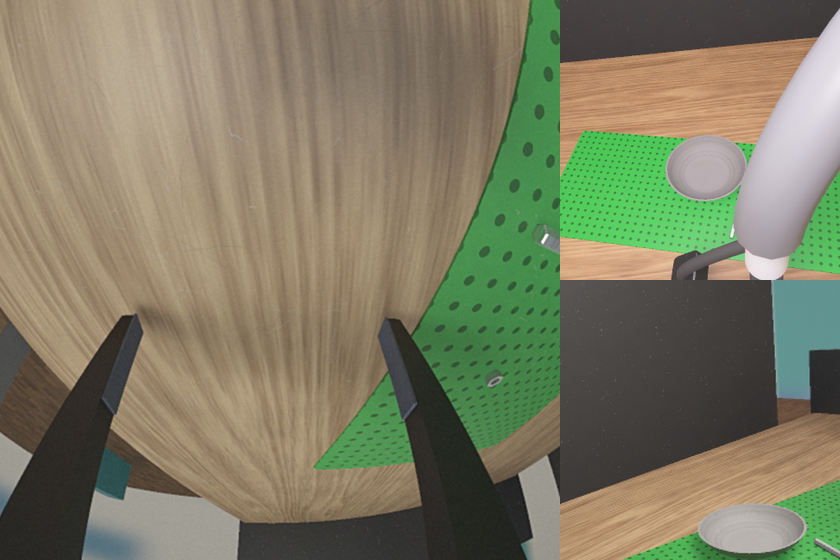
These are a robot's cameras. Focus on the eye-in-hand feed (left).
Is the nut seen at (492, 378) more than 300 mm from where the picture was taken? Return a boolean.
False

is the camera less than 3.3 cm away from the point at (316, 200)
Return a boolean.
False

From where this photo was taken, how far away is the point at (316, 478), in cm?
26.2 cm.

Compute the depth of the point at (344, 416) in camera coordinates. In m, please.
0.165 m.

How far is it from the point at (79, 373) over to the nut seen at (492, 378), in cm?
23.0 cm.

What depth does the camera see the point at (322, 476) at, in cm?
25.7 cm.

